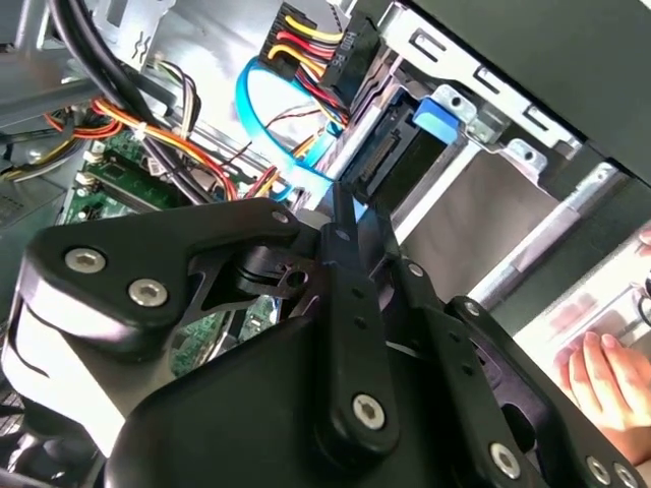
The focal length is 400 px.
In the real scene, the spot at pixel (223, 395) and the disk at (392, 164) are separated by 120 millimetres, point to point.
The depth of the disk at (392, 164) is 161 millimetres.
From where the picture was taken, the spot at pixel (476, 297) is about 172 millimetres away.
